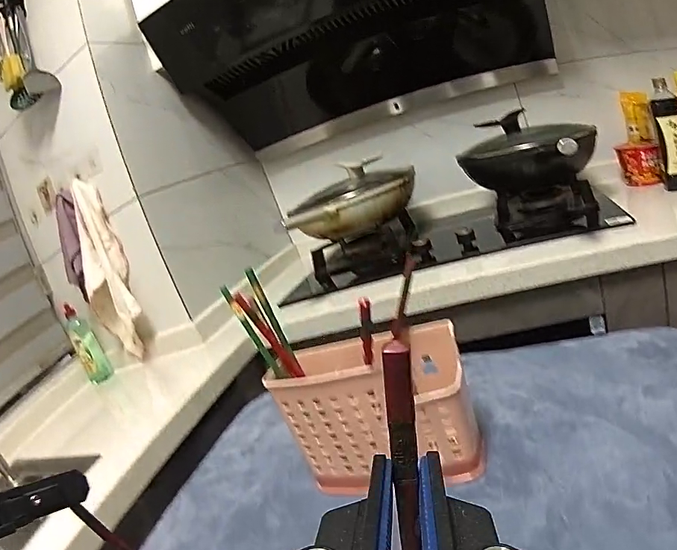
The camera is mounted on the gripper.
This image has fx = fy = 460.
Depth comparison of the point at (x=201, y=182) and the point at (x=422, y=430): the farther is the point at (x=201, y=182).
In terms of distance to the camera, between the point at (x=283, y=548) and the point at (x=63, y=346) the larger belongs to the point at (x=63, y=346).
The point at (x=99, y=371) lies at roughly 108.8 centimetres from the camera.
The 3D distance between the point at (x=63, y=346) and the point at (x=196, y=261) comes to 49.4 centimetres.
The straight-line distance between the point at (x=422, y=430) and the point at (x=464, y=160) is 70.1 centimetres.
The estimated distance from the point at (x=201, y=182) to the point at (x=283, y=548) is 95.3 centimetres.
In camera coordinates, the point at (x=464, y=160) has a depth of 95.1 centimetres.
